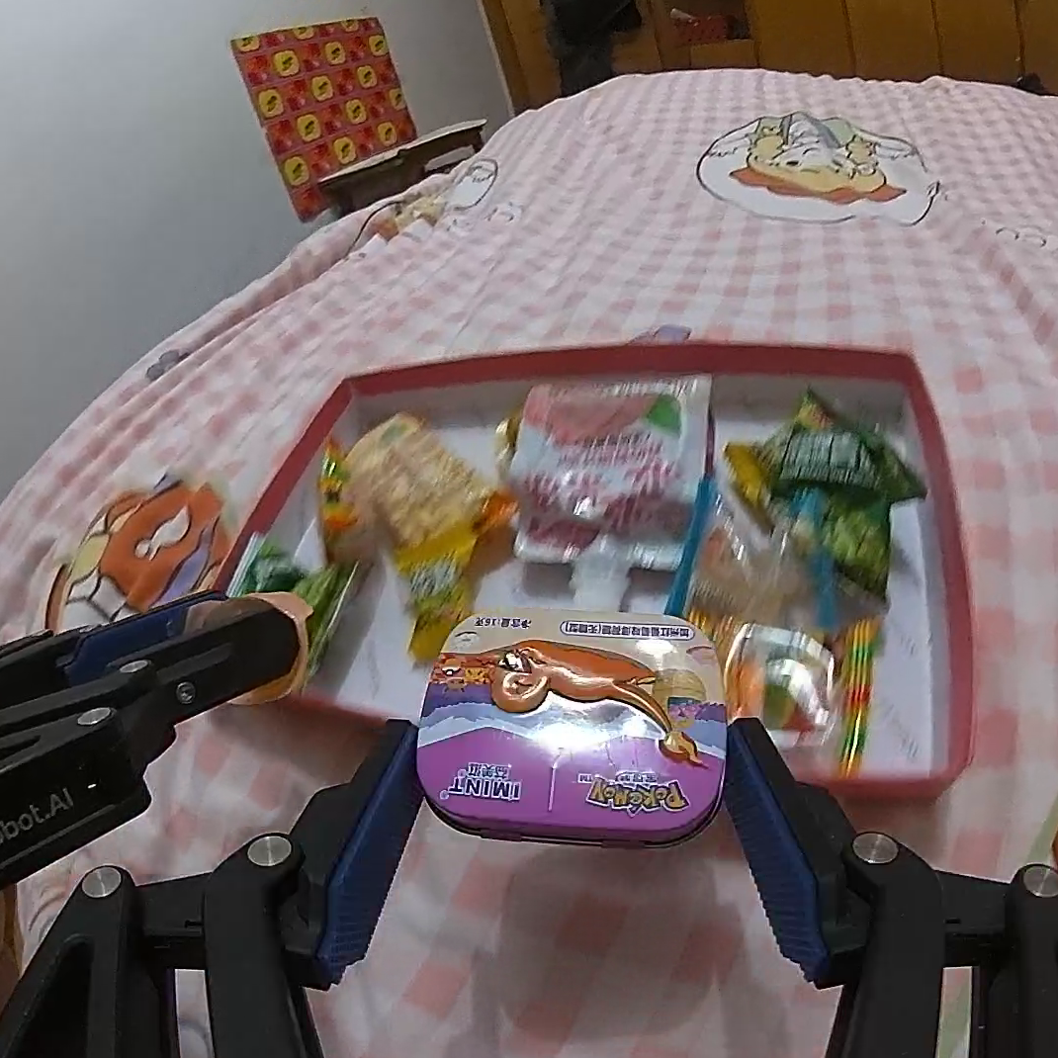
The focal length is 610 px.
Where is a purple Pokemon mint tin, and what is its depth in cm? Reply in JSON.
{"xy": [562, 723], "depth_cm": 10.7}
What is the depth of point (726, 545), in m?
0.18
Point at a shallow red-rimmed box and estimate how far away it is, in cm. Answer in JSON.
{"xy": [919, 737], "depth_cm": 15.7}
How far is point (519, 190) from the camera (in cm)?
60.7
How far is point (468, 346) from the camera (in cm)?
35.7
